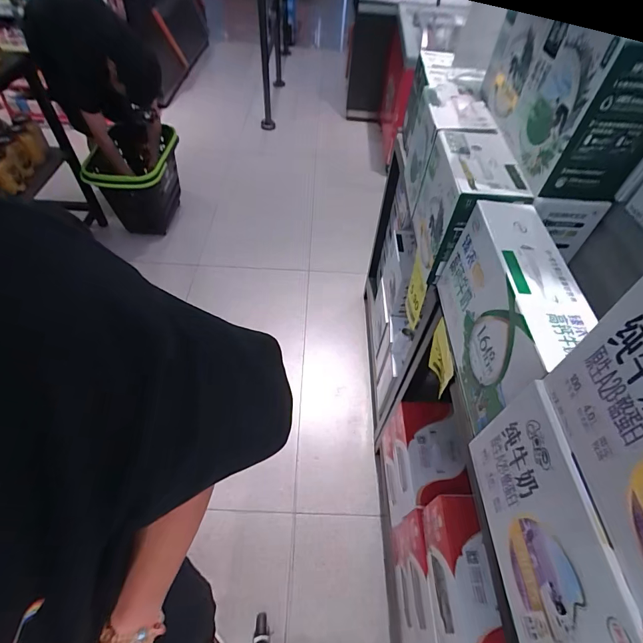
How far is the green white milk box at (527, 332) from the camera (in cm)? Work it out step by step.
Endpoints: (477, 202), (564, 358)
Physical span: about 30.4 cm
Span in the image = sqrt((564 - 477)^2 + (358 - 202)^2) = 179 px
Focal length: about 380 px
Depth = focal length * physical span / span in the image = 380 * 30.4 / 179 = 64.5 cm
